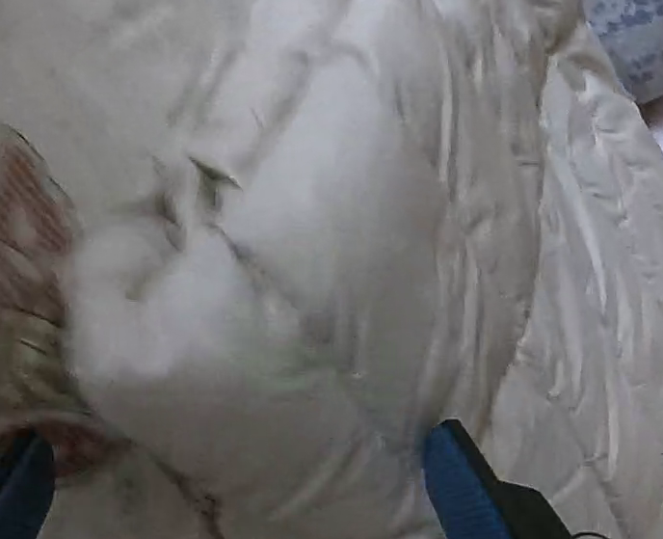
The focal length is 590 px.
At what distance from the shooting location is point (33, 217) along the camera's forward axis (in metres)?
0.12

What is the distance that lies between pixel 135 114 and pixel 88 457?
0.289ft

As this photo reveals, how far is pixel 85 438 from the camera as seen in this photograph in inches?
4.86

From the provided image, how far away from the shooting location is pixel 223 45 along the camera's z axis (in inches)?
6.79

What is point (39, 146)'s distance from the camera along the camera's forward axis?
4.90 inches

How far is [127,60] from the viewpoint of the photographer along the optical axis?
0.482 feet

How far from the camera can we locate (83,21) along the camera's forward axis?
137mm

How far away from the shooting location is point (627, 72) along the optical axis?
0.33m

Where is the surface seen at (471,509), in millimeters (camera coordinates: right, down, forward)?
(26, 41, 96)

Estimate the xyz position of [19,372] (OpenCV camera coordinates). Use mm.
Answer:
(-67, 22, 115)

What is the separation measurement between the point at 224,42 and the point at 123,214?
6.9 centimetres

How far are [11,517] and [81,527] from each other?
1.76 inches

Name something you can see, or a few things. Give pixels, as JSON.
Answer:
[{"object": "coat", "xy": [400, 192]}]

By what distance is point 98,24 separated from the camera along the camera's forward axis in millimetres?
140

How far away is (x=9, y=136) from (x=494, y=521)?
0.415 feet
